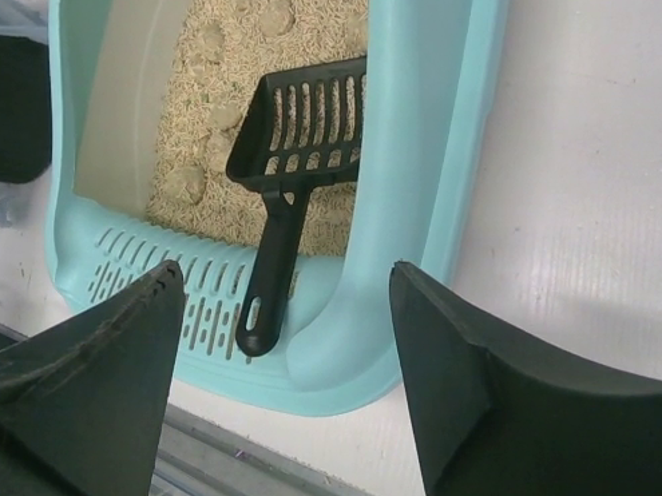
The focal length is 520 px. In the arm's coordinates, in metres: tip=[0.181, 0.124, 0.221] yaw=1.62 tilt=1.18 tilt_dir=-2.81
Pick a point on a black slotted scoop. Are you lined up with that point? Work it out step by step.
Black slotted scoop: at (297, 145)
Where the gripper would land if lowered straight down: (480, 294)
Offset right in the image ≈ -0.115 m
Offset up in the image ≈ 0.110 m
Image right, in the arm's axes = (cos(yaw), sin(yaw)) = (cos(1.62), sin(1.62)) = (-0.049, 0.999)
Image up, in the arm's axes = (-sin(yaw), cos(yaw)) = (-0.999, -0.049)
Move = offset right × image right + offset up × image up = -0.115 × (-0.049, 0.999) + 0.110 × (-0.999, -0.049) = (-0.104, -0.120) m
New position = tip + move = (0.181, 0.124) + (-0.104, -0.120) = (0.077, 0.004) m
Distance to move = √((-0.104)² + (-0.120)²) = 0.159 m
Lined up (within 0.02 m)? 0.159 ≥ 0.02, so no
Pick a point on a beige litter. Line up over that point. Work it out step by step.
Beige litter: at (280, 3)
Where the gripper would land if lowered straight down: (480, 294)
Offset right in the image ≈ -0.132 m
Offset up in the image ≈ 0.233 m
Image right, in the arm's axes = (cos(yaw), sin(yaw)) = (cos(1.62), sin(1.62)) = (-0.049, 0.999)
Image up, in the arm's axes = (-sin(yaw), cos(yaw)) = (-0.999, -0.049)
Move = offset right × image right + offset up × image up = -0.132 × (-0.049, 0.999) + 0.233 × (-0.999, -0.049) = (-0.226, -0.143) m
New position = tip + move = (0.181, 0.124) + (-0.226, -0.143) = (-0.045, -0.019) m
Distance to move = √((-0.226)² + (-0.143)²) = 0.267 m
Lined up before moving (within 0.02 m)? 0.267 ≥ 0.02, so no
